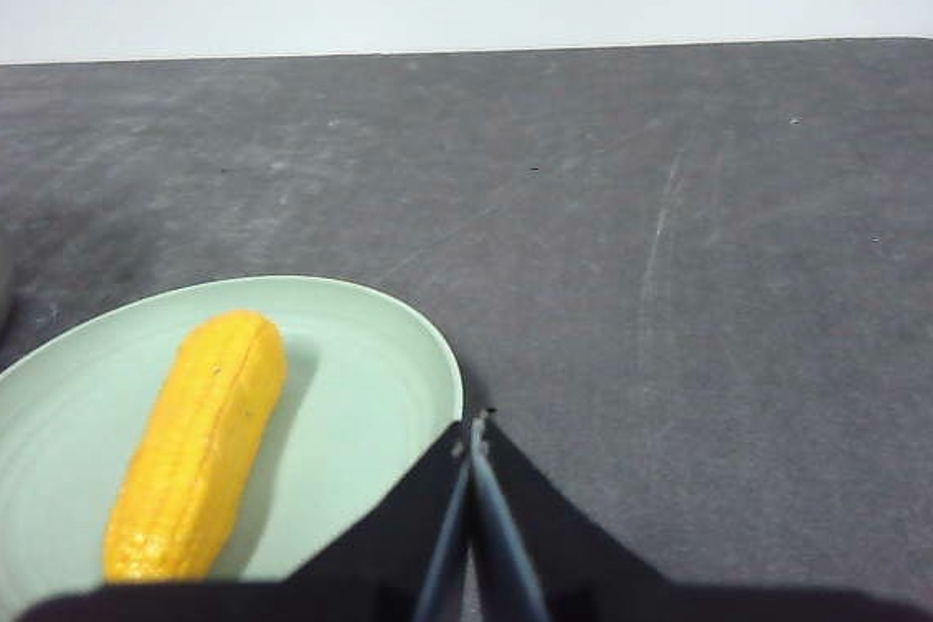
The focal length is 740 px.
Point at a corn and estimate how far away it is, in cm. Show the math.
Pixel: (174, 512)
Endpoints: (144, 432), (248, 470)
Apparent size = √((248 - 144)² + (470 - 432)²) = 111 px
True size ≈ 3.8 cm
Distance = focal length × true size / apparent size = 740 × 3.8 / 111 = 25.3 cm
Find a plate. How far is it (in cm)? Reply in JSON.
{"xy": [32, 461], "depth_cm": 30.0}
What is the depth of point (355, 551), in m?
0.085
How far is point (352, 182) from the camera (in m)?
0.516
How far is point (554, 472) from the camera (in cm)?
28.5
